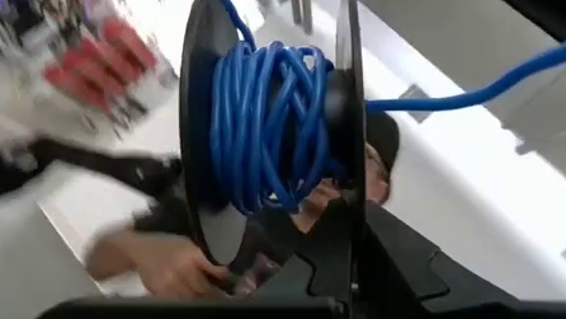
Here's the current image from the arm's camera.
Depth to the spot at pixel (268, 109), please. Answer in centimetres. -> Roughly 10.5 centimetres.
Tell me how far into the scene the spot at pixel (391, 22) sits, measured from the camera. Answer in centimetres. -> I'd say 348.3 centimetres.
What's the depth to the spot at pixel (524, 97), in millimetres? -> Its depth is about 2906 millimetres.
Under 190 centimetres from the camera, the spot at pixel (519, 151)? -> nope
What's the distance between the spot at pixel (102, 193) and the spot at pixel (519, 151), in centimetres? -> The distance is about 337.2 centimetres.
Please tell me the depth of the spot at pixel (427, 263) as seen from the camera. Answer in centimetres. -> Estimated at 6.8 centimetres.
